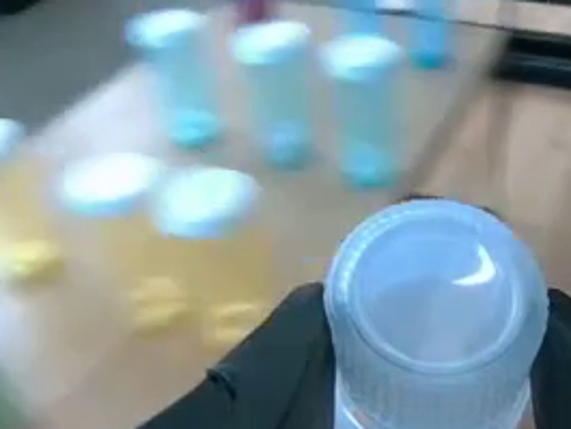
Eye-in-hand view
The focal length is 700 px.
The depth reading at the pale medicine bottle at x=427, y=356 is 9 centimeters.
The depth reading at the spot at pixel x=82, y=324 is 27 centimeters.
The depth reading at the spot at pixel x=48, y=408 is 24 centimeters.
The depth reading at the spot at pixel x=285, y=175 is 32 centimeters.
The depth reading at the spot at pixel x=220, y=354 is 24 centimeters.
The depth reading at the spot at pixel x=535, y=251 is 46 centimeters.
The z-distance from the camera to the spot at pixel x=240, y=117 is 37 centimeters.
